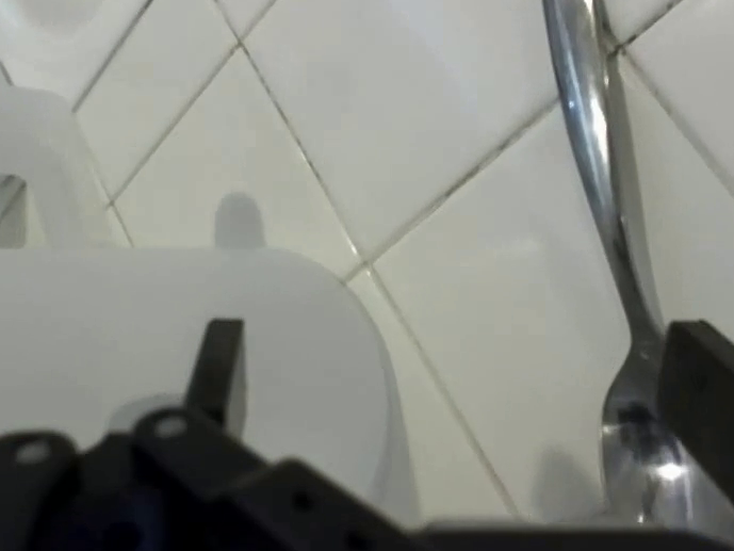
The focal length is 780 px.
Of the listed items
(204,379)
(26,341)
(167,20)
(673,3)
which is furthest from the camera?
(167,20)

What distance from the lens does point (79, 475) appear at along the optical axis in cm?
10.7

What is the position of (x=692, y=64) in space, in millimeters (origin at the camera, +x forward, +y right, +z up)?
(222, 90, 58)

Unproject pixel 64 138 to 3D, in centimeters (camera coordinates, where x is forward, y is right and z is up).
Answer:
(26.6, -10.6, 4.8)

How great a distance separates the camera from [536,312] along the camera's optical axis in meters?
0.25

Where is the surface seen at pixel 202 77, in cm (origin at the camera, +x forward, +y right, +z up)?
(33.5, -7.2, 8.7)

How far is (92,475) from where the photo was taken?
0.11m

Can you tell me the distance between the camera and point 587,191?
0.770 ft

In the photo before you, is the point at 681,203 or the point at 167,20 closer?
the point at 681,203

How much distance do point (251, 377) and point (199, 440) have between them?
0.14 m

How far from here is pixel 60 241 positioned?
259 millimetres

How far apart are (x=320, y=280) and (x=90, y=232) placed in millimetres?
85

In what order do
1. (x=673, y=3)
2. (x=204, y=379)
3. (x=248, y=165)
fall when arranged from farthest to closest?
(x=248, y=165) → (x=673, y=3) → (x=204, y=379)

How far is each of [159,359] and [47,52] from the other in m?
0.25

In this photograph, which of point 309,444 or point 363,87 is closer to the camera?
point 309,444

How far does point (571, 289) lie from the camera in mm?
245

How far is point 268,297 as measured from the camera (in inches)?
10.66

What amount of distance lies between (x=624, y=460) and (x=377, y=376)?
0.09 m

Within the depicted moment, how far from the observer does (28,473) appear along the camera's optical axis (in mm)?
100

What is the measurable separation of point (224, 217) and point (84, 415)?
0.14 metres

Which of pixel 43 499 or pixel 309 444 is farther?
pixel 309 444

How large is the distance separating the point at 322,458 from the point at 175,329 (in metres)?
0.06

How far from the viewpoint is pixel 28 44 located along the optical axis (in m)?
0.41
